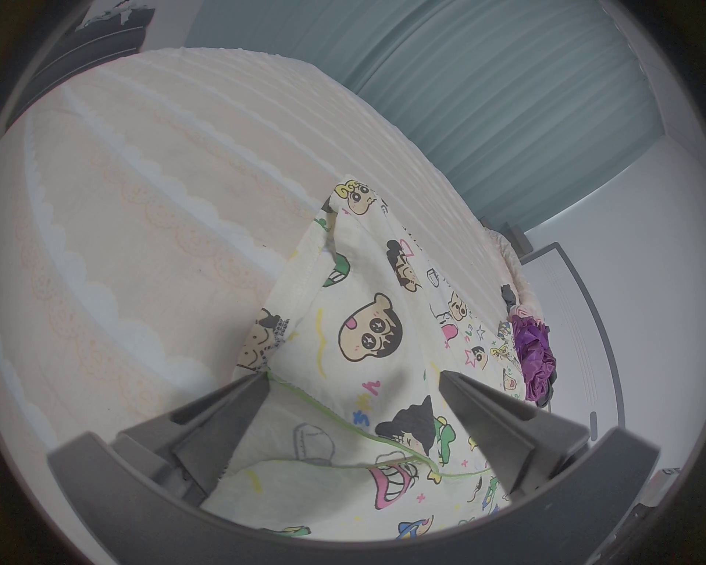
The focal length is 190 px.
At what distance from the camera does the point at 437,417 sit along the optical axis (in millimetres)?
132

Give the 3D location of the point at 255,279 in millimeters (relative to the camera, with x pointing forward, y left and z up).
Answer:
(100, 54, 2)

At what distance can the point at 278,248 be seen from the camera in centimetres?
11.7

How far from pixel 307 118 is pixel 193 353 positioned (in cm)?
33.9

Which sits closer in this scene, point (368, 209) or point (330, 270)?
point (330, 270)

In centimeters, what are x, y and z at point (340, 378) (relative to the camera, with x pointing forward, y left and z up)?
(10.3, 0.6, -5.5)

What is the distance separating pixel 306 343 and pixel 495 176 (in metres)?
1.615

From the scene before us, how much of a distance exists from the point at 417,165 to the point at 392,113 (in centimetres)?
78.6

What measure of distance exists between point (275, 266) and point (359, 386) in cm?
8.9

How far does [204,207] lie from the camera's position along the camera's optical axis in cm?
9.5

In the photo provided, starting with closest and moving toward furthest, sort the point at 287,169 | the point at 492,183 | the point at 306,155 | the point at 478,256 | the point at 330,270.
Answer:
the point at 330,270 < the point at 287,169 < the point at 306,155 < the point at 478,256 < the point at 492,183

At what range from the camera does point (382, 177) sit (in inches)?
11.41

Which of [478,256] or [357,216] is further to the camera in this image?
[478,256]

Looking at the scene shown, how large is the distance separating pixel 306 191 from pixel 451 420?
9.67 inches

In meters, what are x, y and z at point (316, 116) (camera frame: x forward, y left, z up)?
(0.260, 0.061, 0.284)

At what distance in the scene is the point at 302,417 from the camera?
0.267 ft

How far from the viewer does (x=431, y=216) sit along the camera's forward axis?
36.5 cm

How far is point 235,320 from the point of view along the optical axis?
8.5 centimetres

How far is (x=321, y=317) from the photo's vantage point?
113mm

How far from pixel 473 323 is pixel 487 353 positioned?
0.219 ft

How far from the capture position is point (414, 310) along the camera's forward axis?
6.47 inches

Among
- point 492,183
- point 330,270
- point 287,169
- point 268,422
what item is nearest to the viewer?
point 268,422

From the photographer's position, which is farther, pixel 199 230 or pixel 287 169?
pixel 287 169
